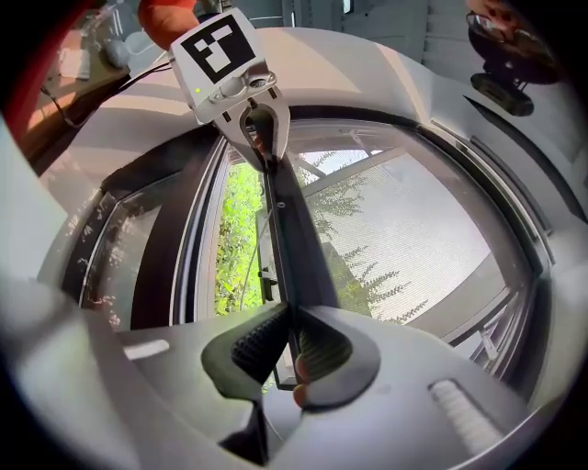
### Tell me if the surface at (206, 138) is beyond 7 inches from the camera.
Yes

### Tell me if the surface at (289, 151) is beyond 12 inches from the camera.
Yes

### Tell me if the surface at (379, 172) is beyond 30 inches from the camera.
No

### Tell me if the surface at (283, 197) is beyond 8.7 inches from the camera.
No

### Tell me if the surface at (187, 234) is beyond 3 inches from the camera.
Yes

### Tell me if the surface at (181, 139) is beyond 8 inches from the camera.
Yes

